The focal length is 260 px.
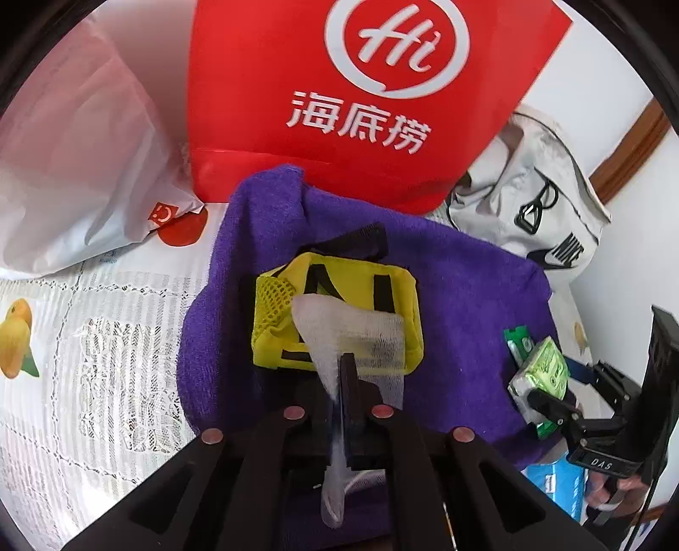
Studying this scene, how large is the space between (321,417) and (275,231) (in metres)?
0.122

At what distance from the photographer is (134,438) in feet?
0.323

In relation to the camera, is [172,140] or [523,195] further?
[523,195]

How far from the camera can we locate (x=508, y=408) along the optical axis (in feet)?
0.601

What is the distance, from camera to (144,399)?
11.2cm

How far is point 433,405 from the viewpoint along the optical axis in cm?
16.3

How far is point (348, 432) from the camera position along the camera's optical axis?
0.072 meters

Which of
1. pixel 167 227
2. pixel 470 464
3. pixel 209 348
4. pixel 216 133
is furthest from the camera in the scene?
pixel 167 227

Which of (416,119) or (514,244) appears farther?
(514,244)

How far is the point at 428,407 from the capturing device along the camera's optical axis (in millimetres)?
161

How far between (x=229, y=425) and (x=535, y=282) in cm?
32.9

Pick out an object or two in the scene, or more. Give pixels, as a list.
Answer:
- lace-covered tabletop (106, 339)

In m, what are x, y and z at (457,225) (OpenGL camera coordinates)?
(0.142, 0.081, -0.272)

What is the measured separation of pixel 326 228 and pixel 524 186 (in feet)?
0.694

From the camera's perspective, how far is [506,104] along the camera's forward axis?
0.401 ft

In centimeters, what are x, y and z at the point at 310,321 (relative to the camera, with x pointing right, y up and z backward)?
(-1.1, -1.2, -12.2)

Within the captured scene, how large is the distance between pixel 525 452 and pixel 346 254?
22.0 centimetres

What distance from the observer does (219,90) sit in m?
0.105
